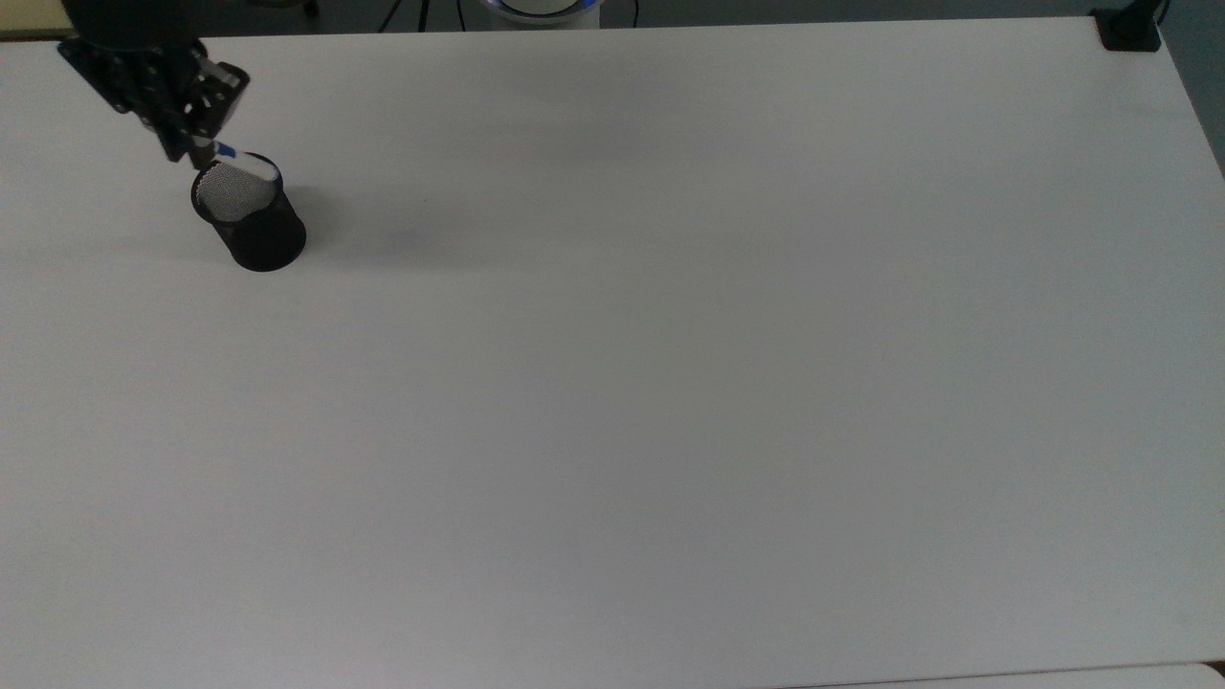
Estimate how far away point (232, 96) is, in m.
0.585
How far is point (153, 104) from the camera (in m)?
0.626
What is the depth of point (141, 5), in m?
0.522
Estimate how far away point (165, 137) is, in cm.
64.0
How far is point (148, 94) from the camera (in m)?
0.609
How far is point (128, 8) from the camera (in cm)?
51.8
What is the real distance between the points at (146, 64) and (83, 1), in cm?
6.0
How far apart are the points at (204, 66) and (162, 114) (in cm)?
8.0
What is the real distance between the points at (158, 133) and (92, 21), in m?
0.122
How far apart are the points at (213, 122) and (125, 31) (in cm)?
8.8
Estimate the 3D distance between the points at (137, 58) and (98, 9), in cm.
6.4
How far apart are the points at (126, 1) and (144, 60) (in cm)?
6.7
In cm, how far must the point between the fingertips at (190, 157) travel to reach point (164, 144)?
2.5
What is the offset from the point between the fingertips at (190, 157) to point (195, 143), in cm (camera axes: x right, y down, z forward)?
1.7, -0.5, -2.8
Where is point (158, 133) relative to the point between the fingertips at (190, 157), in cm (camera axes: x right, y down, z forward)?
-0.9, -1.1, -3.1
